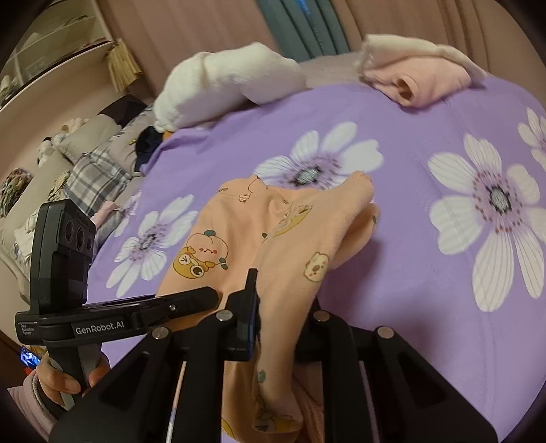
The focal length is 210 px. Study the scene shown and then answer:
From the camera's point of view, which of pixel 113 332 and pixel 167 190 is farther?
pixel 167 190

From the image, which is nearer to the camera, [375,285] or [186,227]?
[375,285]

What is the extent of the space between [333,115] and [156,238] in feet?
1.417

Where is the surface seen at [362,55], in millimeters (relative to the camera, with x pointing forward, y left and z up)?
(340, -208, 392)

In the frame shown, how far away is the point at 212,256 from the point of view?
0.589 feet

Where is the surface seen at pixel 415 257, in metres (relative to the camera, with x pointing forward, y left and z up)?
(0.165, -0.135, -0.033)

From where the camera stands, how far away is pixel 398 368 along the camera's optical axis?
0.158 feet

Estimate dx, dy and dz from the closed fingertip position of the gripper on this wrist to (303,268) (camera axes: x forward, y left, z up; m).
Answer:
(-0.046, -0.011, 0.018)

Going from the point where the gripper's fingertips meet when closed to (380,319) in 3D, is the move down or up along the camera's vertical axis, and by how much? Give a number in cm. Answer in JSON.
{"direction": "down", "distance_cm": 4.4}

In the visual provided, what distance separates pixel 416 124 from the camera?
0.854 ft

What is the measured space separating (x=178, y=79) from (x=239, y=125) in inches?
8.43

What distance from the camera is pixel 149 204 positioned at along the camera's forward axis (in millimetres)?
493

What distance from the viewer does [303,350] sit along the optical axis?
0.067 metres

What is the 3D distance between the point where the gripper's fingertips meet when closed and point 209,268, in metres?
0.074

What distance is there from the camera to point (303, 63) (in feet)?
2.697

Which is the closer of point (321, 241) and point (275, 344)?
point (275, 344)

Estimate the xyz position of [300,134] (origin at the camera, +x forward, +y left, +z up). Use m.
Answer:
(0.389, -0.053, 0.175)

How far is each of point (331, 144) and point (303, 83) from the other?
0.220 metres

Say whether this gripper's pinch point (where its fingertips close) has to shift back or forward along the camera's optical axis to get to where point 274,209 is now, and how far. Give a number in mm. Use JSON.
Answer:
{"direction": "forward", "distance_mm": 75}

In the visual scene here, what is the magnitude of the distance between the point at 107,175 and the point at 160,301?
100.8 cm

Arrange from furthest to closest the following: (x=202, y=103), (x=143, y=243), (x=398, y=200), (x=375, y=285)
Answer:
(x=202, y=103), (x=143, y=243), (x=398, y=200), (x=375, y=285)

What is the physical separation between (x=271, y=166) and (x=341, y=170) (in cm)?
13.6

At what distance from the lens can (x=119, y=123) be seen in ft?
3.184

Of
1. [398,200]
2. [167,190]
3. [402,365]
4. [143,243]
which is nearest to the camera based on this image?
[402,365]

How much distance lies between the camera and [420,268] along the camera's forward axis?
6.12 inches

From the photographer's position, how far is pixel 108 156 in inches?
31.16

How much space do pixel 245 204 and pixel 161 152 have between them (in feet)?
1.707
